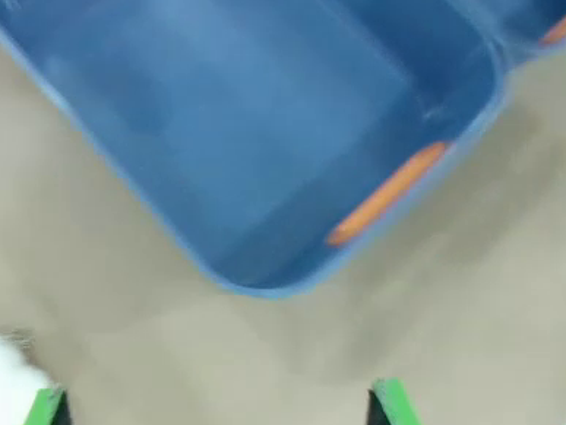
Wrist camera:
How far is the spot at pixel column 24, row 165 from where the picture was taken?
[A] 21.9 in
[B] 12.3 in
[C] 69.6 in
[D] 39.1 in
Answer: B
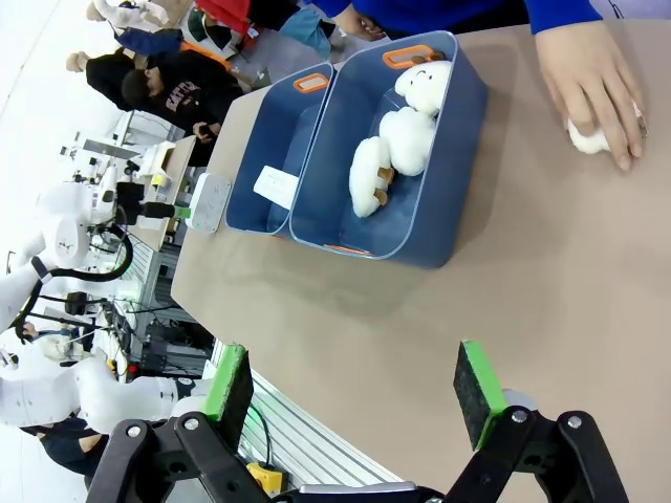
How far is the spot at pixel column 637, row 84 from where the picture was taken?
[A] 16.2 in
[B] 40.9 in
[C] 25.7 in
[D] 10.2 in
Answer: D
